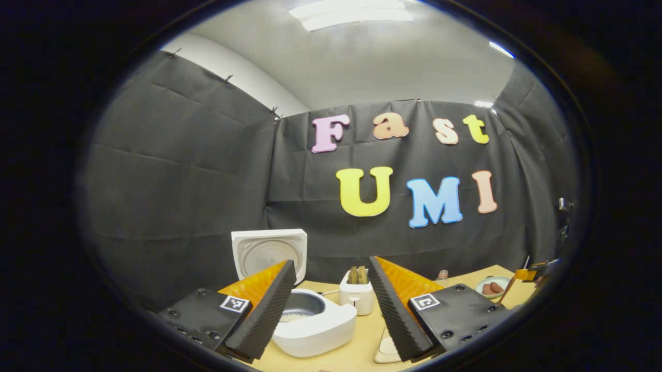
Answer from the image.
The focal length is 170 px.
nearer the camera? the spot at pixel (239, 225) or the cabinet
I don't see any cabinet in this image.
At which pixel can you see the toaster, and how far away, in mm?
(357, 295), 476 mm
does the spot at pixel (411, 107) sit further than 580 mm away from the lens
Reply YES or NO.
YES
